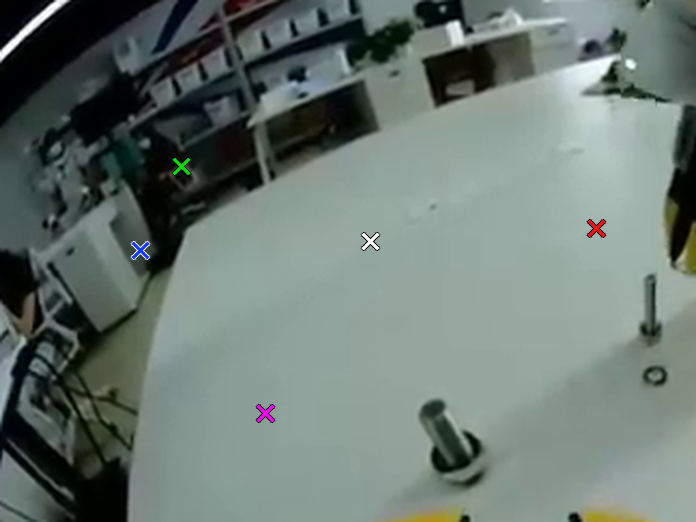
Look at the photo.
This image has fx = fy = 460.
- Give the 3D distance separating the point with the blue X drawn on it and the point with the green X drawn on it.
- ~104.0 cm
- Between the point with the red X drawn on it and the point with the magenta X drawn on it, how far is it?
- ~40.0 cm
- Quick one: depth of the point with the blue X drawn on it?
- ~371.2 cm
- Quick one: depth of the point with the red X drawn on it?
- ~44.3 cm
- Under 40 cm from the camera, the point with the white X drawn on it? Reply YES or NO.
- NO
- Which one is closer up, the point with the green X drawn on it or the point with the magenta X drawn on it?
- The point with the magenta X drawn on it
